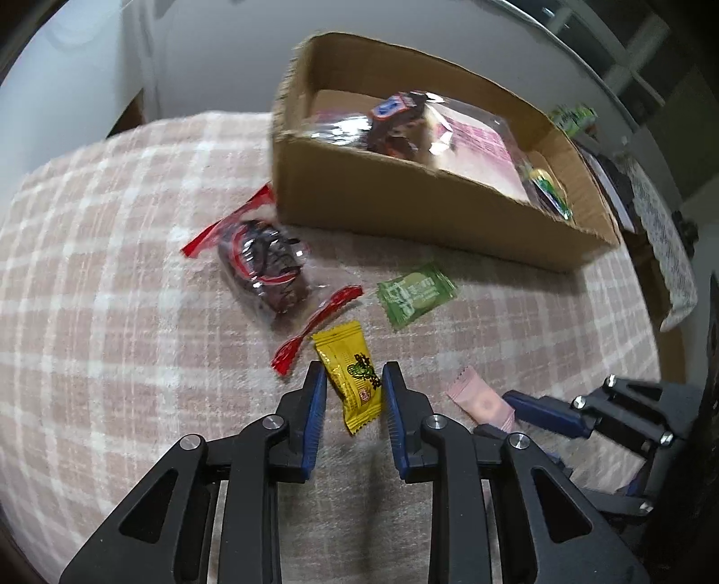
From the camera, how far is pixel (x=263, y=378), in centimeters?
roughly 12.0cm
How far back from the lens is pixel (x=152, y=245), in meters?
roughly 0.125m
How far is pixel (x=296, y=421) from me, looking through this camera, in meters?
roughly 0.081m
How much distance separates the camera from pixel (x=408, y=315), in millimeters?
roughly 143mm
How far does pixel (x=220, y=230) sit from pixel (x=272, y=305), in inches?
roughly 1.7in
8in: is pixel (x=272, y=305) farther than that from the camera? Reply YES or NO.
NO
